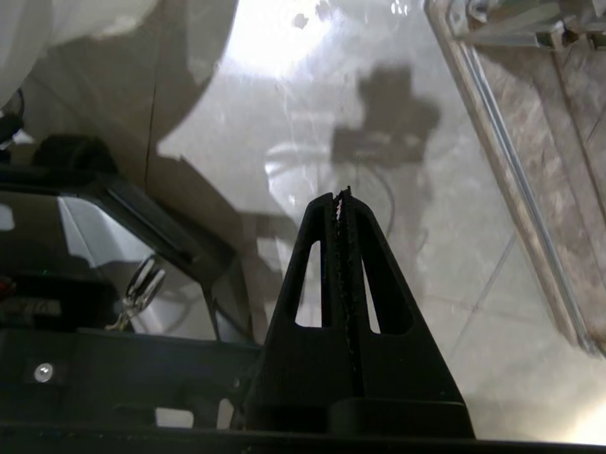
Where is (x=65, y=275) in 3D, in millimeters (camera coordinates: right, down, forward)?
(-268, 54, 451)

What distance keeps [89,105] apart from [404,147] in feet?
1.569

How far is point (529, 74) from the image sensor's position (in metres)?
0.583

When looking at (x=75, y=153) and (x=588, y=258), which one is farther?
(x=588, y=258)

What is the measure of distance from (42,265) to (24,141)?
0.288m

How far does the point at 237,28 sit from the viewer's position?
1.821 ft

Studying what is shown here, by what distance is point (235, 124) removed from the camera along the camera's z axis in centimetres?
61.4

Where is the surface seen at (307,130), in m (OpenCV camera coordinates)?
(0.007, -0.146, 0.616)

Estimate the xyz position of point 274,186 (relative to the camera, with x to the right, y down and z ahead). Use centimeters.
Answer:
(-4.6, -6.5, 65.5)

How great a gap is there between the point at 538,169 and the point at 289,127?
0.390m

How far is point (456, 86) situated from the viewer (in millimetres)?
591

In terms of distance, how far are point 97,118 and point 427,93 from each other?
0.493 metres

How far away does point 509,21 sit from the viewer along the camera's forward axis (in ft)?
1.288

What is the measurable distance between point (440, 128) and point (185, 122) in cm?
38.5

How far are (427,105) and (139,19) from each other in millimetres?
425

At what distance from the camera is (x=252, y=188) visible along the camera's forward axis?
656 millimetres

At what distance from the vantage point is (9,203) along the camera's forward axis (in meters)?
0.406

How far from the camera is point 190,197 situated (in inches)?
26.16

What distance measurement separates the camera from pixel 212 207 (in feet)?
2.202
